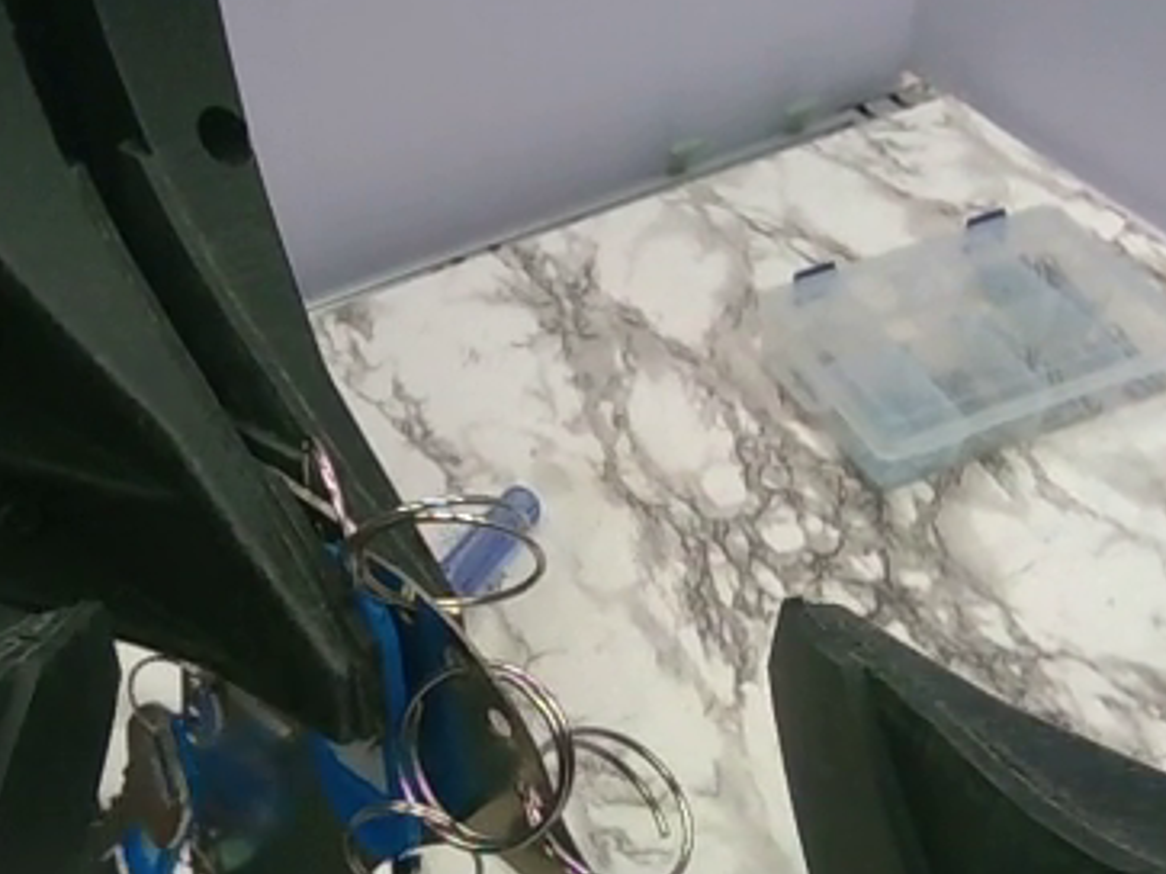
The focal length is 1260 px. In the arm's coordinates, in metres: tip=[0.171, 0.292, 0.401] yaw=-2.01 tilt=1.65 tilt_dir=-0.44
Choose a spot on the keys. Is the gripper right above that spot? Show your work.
Keys: at (383, 657)
Spot straight below the gripper: (439, 658)
Gap right in the picture ≈ -0.006 m
Gap up in the picture ≈ 0.001 m
Picture right, in the arm's axes = (cos(yaw), sin(yaw)) = (cos(-2.01), sin(-2.01)) = (-0.425, -0.905)
Picture up, in the arm's axes = (-sin(yaw), cos(yaw)) = (0.905, -0.425)
Move = gap right * picture right + gap up * picture up = -0.006 * (-0.425, -0.905) + 0.001 * (0.905, -0.425) = (0.003, 0.005) m
Goal = tip + move = (0.171, 0.292) + (0.003, 0.005) = (0.174, 0.297) m
Length of the move = sqrt(0.003^2 + 0.005^2) = 0.006 m
Lined up (within 0.02 m)? 0.006 < 0.02, so yes
